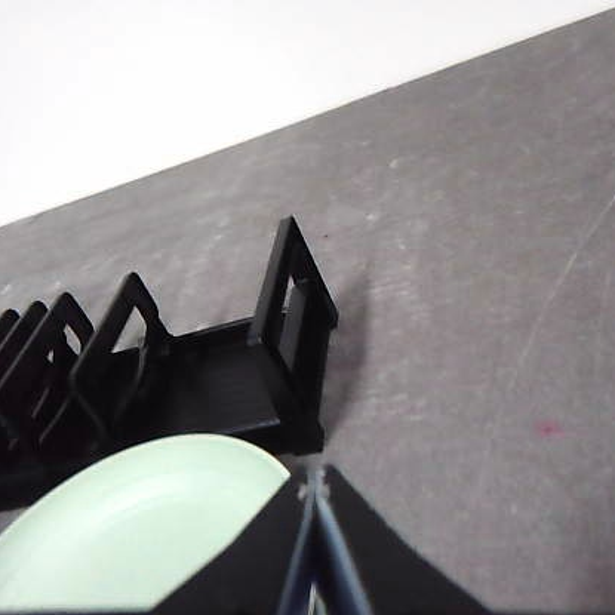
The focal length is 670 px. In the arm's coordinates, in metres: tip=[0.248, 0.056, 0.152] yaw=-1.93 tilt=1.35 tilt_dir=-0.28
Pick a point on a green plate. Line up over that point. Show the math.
Green plate: pixel (120, 534)
Where the gripper would land: below the image
Gap right in the image ~ -0.153 m
Gap up in the image ~ 0.139 m
Image right, in the arm's axes = (cos(yaw), sin(yaw)) = (cos(-1.93), sin(-1.93)) = (-0.352, -0.936)
Image up, in the arm's axes = (-sin(yaw), cos(yaw)) = (0.936, -0.352)
Move = gap right * image right + gap up * image up = -0.153 * (-0.352, -0.936) + 0.139 * (0.936, -0.352) = (0.184, 0.094) m
New position = tip + move = (0.248, 0.056) + (0.184, 0.094) = (0.432, 0.150) m
Distance to move = sqrt(0.184**2 + 0.094**2) = 0.207 m
Lined up already (within 0.02 m)? 0.207 >= 0.02, so no
